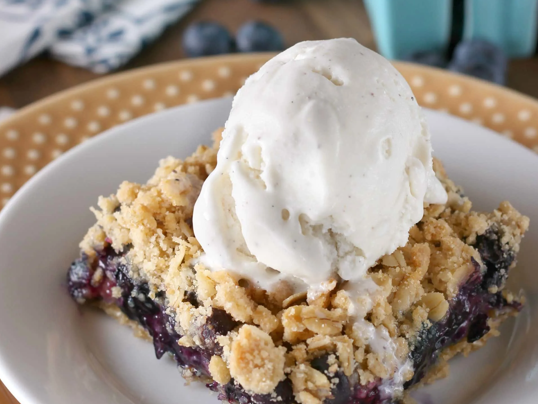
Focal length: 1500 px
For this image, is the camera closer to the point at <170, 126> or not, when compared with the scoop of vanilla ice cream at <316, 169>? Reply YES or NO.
NO
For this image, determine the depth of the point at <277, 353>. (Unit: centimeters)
37.5 cm
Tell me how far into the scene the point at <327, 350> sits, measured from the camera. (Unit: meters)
0.378 m
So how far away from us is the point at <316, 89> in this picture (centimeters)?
38.4 cm
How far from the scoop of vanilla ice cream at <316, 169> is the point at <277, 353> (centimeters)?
4.8 cm
